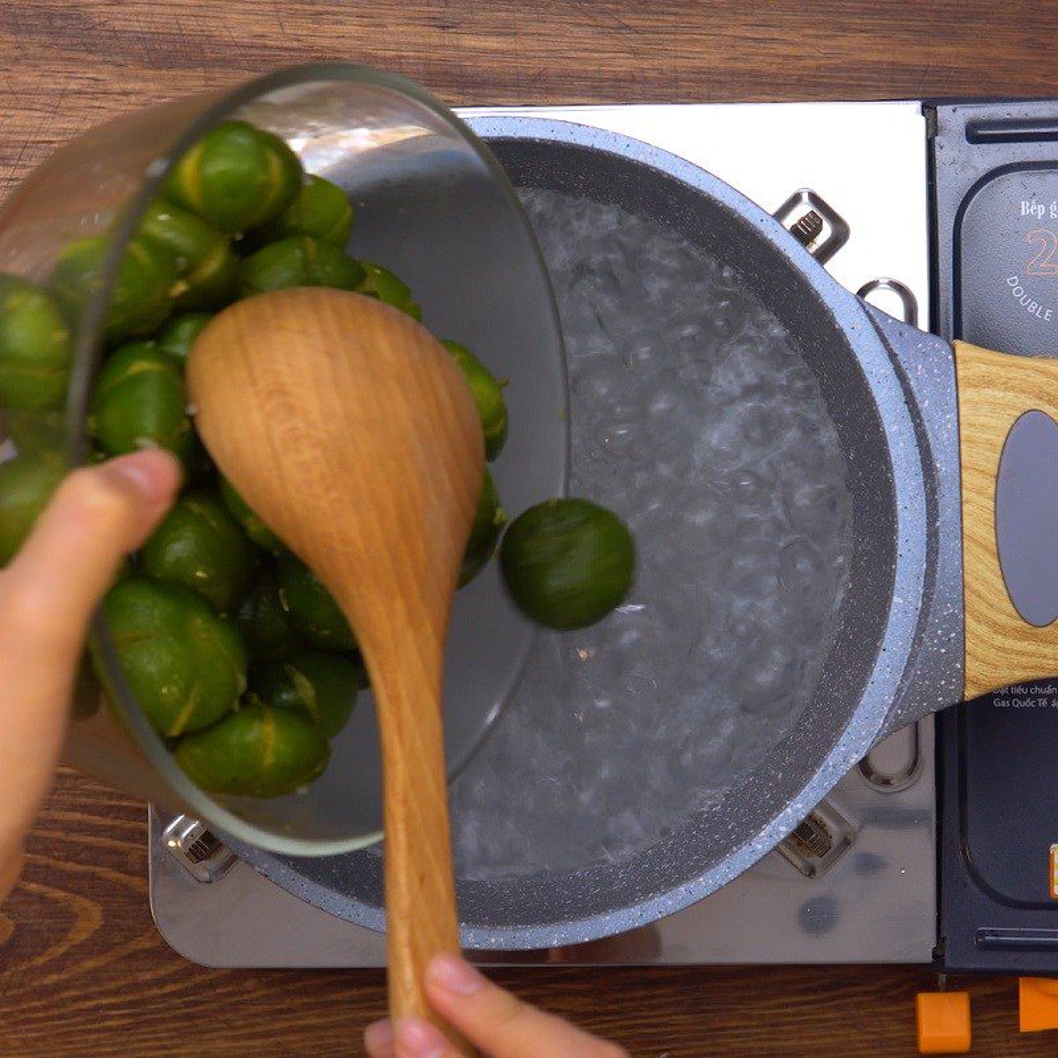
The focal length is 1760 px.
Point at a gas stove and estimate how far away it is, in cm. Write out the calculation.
Position in the image: (877, 803)
Opposite edges: (560, 962), (910, 102)
Span in pixels = sqrt((910 - 560)**2 + (962 - 102)**2) = 928 px
True span ~ 30.0 cm
Distance = focal length * true span / span in pixels = 1760 * 30.0 / 928 = 56.9 cm
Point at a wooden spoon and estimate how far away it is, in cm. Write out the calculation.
Position in the image: (368, 537)
Opposite edges: (310, 288), (463, 1045)
Span in pixels = sqrt((463 - 310)**2 + (1045 - 288)**2) = 772 px
True span ~ 18.3 cm
Distance = focal length * true span / span in pixels = 1760 * 18.3 / 772 = 41.7 cm
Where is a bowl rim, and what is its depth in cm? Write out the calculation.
Position in the image: (91, 365)
Opposite edges: (210, 821), (283, 68)
Span in pixels = sqrt((283 - 210)**2 + (821 - 68)**2) = 757 px
True span ~ 16.7 cm
Distance = focal length * true span / span in pixels = 1760 * 16.7 / 757 = 38.8 cm
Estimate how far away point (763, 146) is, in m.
0.570
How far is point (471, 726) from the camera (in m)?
0.499
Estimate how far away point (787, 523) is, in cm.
56.4
